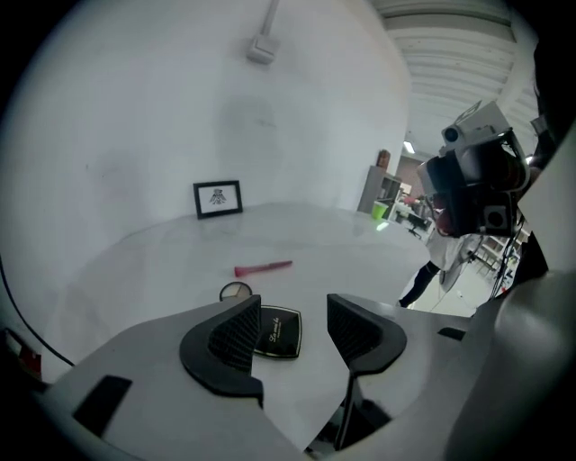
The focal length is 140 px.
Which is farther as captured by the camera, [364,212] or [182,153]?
[364,212]

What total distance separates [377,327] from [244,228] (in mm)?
380

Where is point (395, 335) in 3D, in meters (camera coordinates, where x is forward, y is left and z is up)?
(0.038, -0.041, -0.042)

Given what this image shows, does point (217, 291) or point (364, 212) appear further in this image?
point (364, 212)

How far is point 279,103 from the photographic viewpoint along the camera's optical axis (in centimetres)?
39.5

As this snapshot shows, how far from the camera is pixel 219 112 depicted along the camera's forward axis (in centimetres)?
31.0

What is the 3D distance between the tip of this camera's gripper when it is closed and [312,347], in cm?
11.2

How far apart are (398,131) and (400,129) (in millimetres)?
124

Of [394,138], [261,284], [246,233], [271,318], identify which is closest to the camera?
[271,318]

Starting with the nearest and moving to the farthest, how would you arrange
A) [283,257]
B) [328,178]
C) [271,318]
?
[271,318] < [283,257] < [328,178]

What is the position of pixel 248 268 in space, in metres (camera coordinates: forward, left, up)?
(0.245, 0.081, -0.075)

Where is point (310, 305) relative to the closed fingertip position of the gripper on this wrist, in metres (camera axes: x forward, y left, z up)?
(0.093, -0.021, -0.072)

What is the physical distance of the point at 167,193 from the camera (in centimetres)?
32.4

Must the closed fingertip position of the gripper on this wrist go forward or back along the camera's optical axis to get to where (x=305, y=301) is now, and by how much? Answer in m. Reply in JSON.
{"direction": "forward", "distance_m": 0.100}

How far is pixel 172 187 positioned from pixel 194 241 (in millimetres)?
204

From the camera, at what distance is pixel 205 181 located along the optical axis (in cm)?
38.5

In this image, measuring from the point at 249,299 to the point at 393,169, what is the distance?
2.044 metres

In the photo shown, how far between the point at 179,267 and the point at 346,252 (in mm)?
387

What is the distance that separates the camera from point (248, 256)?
285 mm

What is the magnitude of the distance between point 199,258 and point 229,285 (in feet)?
0.373

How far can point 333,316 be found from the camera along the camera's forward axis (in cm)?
8.1

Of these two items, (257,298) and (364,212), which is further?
(364,212)

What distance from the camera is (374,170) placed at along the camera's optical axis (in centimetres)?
97.0

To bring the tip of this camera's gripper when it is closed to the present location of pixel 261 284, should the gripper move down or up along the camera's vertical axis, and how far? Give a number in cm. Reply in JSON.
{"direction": "down", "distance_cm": 4.5}

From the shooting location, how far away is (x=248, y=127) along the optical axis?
1.265 feet

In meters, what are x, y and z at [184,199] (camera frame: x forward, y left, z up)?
(0.365, 0.341, 0.095)

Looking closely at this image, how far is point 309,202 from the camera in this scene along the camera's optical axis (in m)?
0.724
